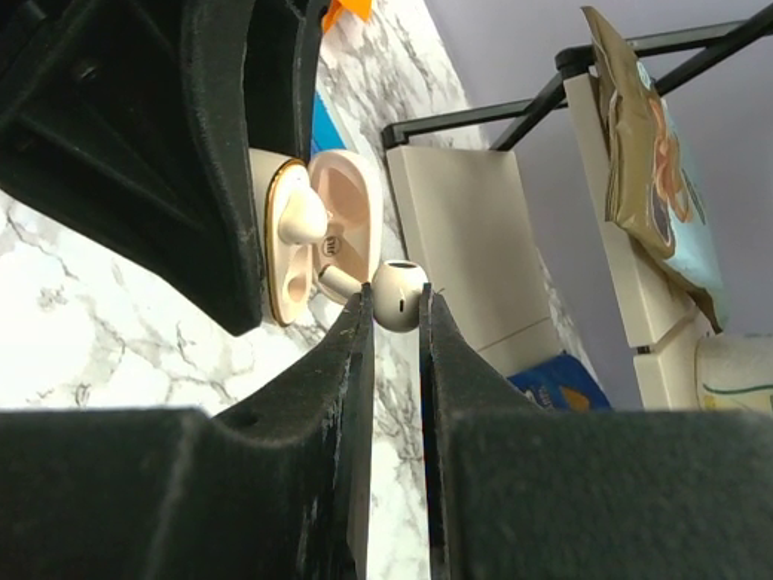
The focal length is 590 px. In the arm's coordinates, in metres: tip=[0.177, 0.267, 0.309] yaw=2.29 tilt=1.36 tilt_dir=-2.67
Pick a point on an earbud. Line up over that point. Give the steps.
Earbud: pixel (302, 226)
Going straight down, the gripper lands at: (399, 303)
Gap right in the image ≈ -0.018 m
Gap up in the image ≈ 0.020 m
Image right, in the arm's axes = (cos(yaw), sin(yaw)) = (cos(2.29), sin(2.29)) = (-0.659, 0.752)
Image up, in the arm's axes = (-sin(yaw), cos(yaw)) = (-0.752, -0.659)
Move = gap right × image right + gap up × image up = -0.018 × (-0.659, 0.752) + 0.020 × (-0.752, -0.659) = (-0.003, -0.027) m
Target = tip + move = (0.177, 0.267) + (-0.003, -0.027) = (0.174, 0.240) m
Length of the move = √((-0.003)² + (-0.027)²) = 0.027 m
Already lined up (within 0.02 m)? 0.027 ≥ 0.02, so no
